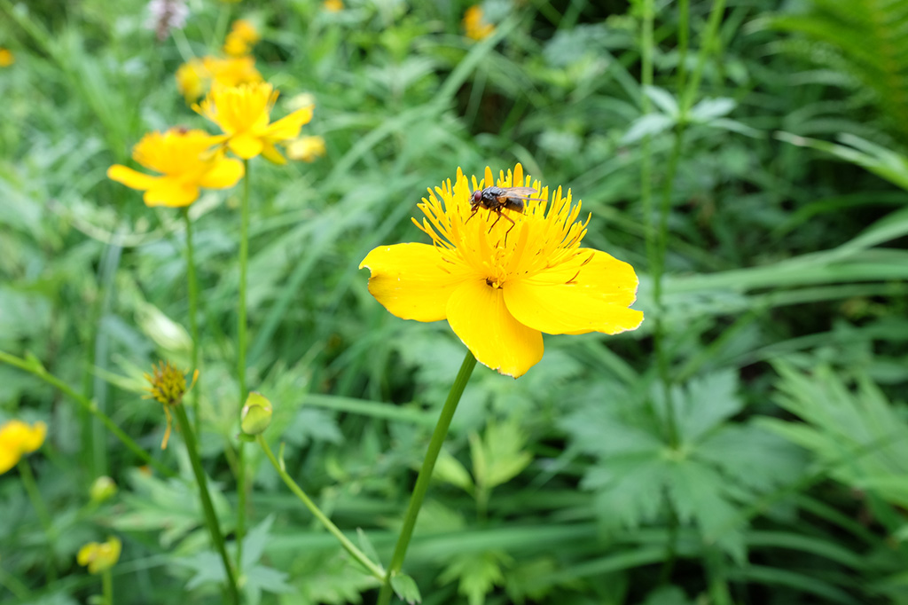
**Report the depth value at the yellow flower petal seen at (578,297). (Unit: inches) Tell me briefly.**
Roughly 4.6 inches from the viewpoint.

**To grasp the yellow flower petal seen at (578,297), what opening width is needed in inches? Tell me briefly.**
The yellow flower petal seen at (578,297): about 0.6 inches.

